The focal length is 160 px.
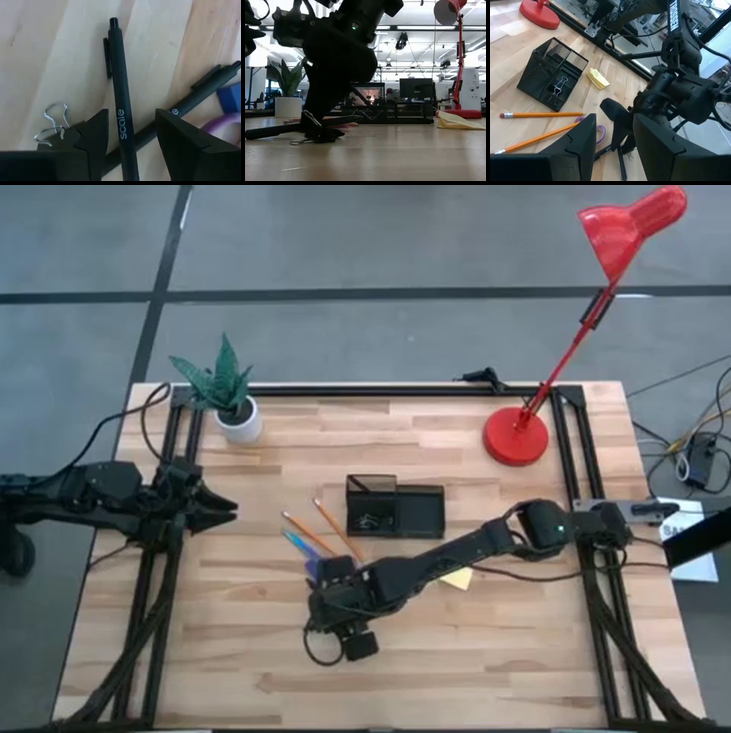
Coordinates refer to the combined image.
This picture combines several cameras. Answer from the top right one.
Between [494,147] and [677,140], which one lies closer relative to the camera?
[677,140]

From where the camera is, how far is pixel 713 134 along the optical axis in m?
3.157

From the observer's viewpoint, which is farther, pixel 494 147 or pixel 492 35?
pixel 492 35

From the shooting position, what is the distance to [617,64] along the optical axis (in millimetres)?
722

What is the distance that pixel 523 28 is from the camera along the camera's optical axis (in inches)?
17.74

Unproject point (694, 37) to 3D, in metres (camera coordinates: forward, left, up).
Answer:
(0.310, -0.155, 0.098)

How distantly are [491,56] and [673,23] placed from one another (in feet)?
1.233

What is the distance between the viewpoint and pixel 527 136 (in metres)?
0.258

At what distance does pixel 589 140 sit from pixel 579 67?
1.333 feet

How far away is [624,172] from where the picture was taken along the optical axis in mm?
318

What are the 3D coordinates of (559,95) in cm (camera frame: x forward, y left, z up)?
(35.1, 11.1, -1.2)

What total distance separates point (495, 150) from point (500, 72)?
0.155 metres

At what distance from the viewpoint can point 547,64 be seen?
0.991 ft

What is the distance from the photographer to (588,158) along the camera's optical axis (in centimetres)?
7.3

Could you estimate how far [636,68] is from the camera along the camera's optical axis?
2.589 ft

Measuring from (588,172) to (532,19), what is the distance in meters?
0.583

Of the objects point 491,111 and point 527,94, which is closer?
point 491,111
